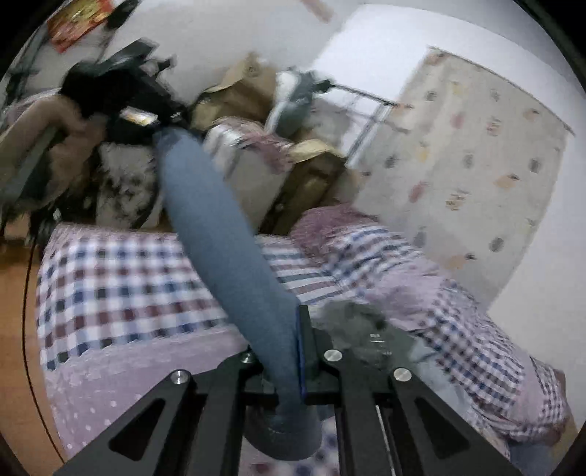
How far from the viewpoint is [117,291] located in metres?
0.31

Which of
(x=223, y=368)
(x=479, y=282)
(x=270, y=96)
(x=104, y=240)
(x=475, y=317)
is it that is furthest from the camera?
(x=270, y=96)

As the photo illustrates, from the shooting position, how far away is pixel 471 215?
929 millimetres

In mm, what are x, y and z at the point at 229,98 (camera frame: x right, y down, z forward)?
(-338, -876, 1024)

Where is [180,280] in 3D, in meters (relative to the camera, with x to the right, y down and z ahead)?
(-0.222, 0.054, 0.421)

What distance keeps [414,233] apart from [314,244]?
69.5 cm

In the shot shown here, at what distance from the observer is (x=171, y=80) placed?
1.02m

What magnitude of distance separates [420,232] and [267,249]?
2.998 ft

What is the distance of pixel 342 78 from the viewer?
1.35 m

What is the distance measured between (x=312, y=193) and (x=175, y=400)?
1.30 m

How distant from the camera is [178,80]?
1.05 meters

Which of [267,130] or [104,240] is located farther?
[267,130]

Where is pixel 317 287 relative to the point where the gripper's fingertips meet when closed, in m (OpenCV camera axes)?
(0.089, 0.070, 0.582)

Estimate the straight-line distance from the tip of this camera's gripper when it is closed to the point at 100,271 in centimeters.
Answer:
40.6

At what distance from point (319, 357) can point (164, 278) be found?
0.41 metres

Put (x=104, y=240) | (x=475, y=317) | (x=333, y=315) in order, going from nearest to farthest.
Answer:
1. (x=104, y=240)
2. (x=333, y=315)
3. (x=475, y=317)

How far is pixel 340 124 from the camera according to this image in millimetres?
1354

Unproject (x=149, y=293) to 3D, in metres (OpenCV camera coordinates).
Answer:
(-0.255, 0.072, 0.352)

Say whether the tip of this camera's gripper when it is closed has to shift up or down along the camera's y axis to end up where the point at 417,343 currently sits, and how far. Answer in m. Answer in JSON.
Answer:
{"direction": "down", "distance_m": 0.259}

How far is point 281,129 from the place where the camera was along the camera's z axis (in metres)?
1.13

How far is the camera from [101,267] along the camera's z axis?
325 millimetres

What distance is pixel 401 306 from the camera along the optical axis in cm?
71.2

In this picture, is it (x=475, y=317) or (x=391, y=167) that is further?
(x=391, y=167)

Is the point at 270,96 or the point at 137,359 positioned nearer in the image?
the point at 137,359

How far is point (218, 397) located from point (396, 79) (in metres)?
1.82

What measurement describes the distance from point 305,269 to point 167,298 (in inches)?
19.30

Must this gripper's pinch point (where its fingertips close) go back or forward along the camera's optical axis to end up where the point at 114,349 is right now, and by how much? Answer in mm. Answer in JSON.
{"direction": "forward", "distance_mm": 105}
